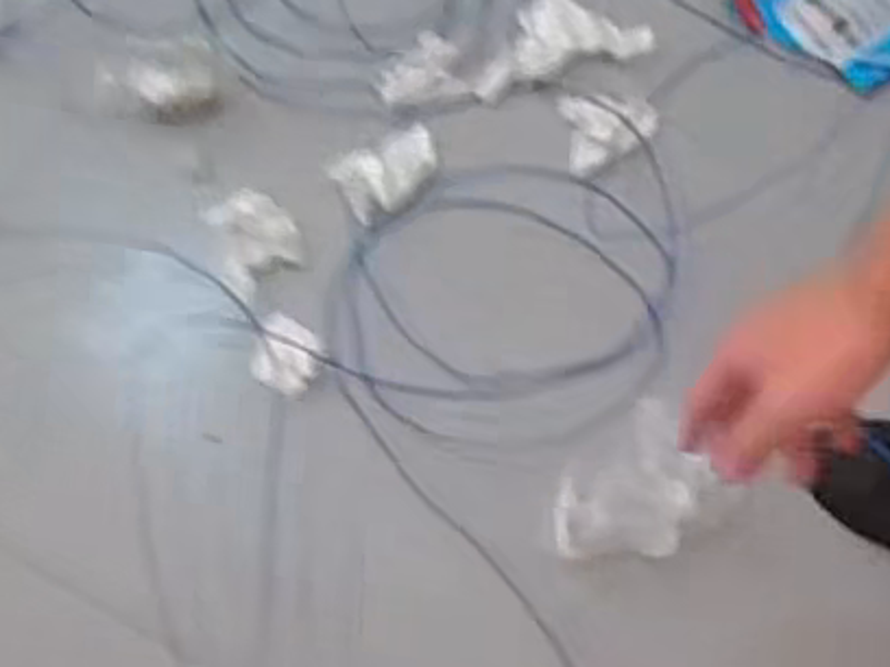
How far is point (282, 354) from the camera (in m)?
0.970
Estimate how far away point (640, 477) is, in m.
0.952
